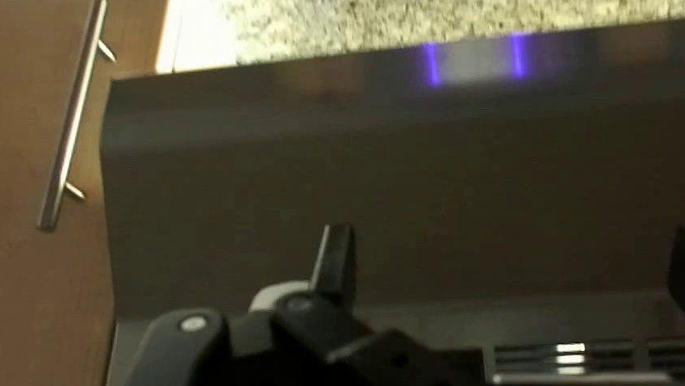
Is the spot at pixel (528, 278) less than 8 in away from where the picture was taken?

No.

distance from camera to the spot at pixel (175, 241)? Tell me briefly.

Somewhere near 14.3 in.

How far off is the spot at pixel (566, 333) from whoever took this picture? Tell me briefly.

It's about 13.6 in away.

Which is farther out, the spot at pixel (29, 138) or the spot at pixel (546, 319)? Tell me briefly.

The spot at pixel (29, 138) sits farther back.

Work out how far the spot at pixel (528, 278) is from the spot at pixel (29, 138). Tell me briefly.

My estimate is 16.6 in.

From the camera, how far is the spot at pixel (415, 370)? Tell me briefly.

Around 3.5 in.

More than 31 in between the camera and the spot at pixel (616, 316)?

No.

